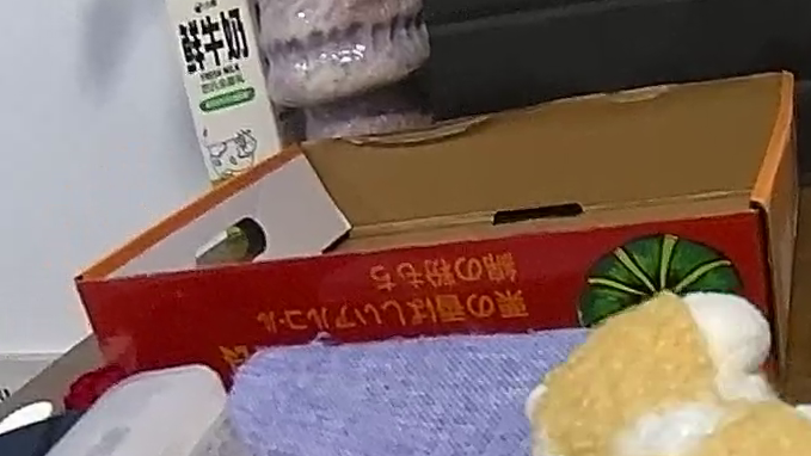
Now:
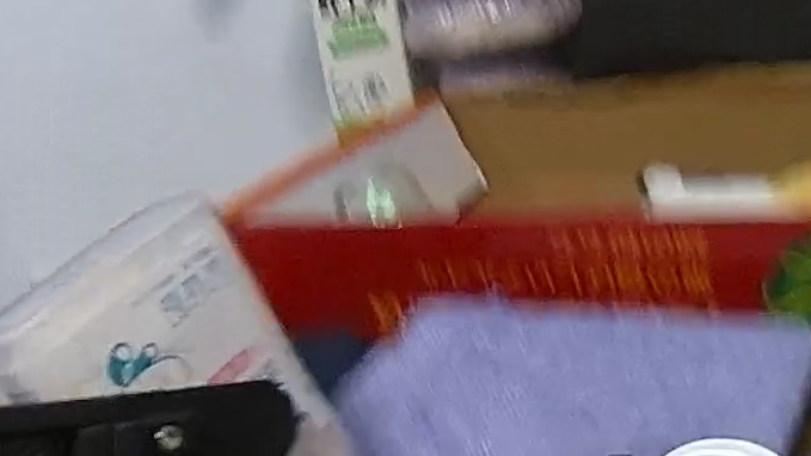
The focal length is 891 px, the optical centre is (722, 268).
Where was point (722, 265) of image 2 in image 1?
[533, 284]
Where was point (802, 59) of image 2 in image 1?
[646, 79]
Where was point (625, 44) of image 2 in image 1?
[474, 80]
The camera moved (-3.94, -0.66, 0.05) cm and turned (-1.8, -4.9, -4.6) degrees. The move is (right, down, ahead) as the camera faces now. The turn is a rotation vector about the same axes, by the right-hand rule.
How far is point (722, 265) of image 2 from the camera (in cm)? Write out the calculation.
Match in image 1: (533, 284)
Lens distortion: small
Without the rotation = (533, 284) rotated by (1.8, 4.9, 4.6) degrees = (612, 244)
Shift in x = 612 - 722 = -110 px
Pixels from centre = 612 - 722 = -110 px
Depth = (focal length * move right - pixels from centre * move ahead) / shift = (891 * (-3.94) - (-110) * 0.05) / (-110) = (-3510.54 - (-5.5)) / (-110) = -3505.04 / (-110) = 31.9 cm
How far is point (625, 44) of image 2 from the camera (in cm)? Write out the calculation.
Match in image 1: (474, 80)
Lens distortion: too large to triangulate
Depth by eye: about 55.8 cm
